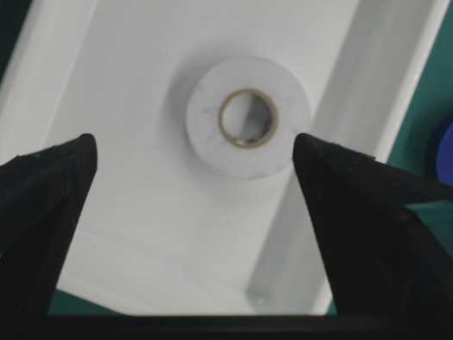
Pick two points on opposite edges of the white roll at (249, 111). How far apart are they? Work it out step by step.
Actual size ≈ 7.5 cm
Edges: (219, 170), (275, 63)
Apparent size = √((275 - 219)² + (170 - 63)²) = 121 px
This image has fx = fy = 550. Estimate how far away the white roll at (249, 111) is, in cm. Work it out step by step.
Distance from the camera = focal length · actual size / apparent size = 550 · 7.5 / 121 = 34.1 cm
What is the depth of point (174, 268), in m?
0.363
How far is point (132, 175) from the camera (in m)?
0.361
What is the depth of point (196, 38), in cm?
35.8
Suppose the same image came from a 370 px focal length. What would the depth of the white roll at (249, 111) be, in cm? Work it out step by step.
Distance from the camera = focal length · actual size / apparent size = 370 · 7.5 / 121 = 22.9 cm
